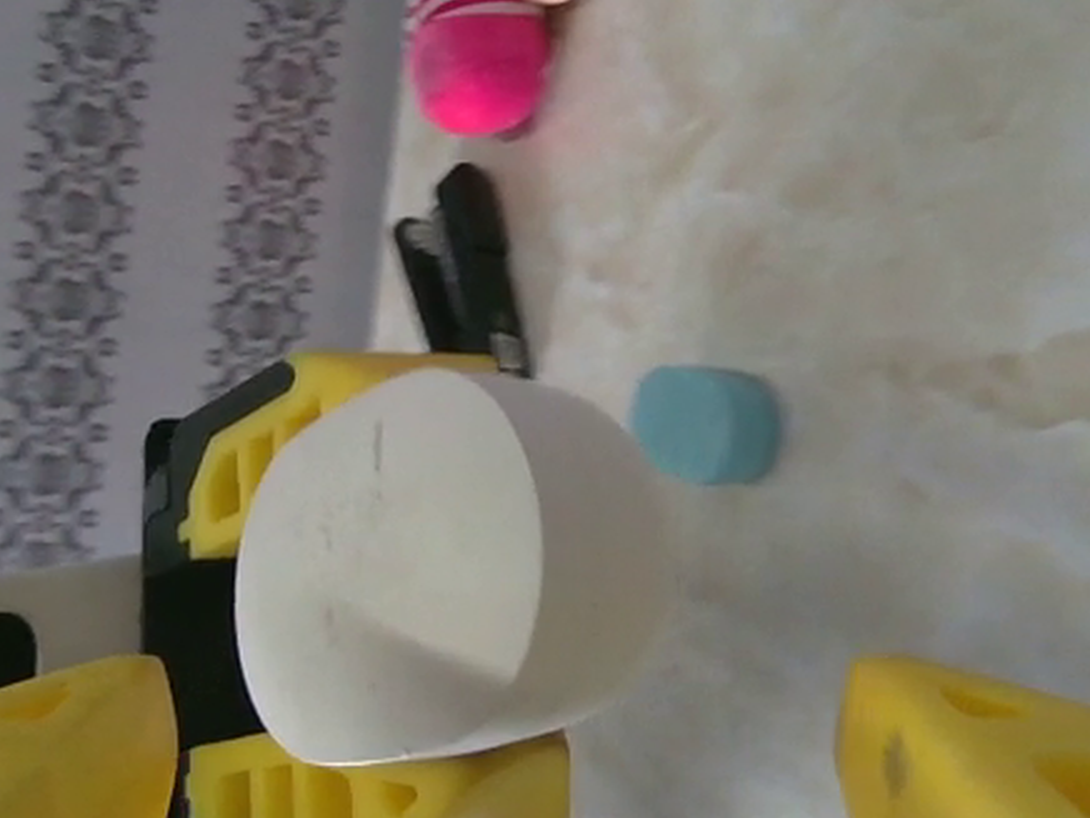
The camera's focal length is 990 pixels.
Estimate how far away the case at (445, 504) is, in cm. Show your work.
Actual size ≈ 4.0 cm
Opposite edges: (431, 367), (472, 750)
Size in pixels = √((472 − 431)² + (750 − 367)²) = 385 px
Distance from the camera = focal length × actual size / size in pixels = 990 × 4.0 / 385 = 10.3 cm
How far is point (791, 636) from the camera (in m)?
0.333
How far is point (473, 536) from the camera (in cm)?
9.7
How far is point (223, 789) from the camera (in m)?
0.145
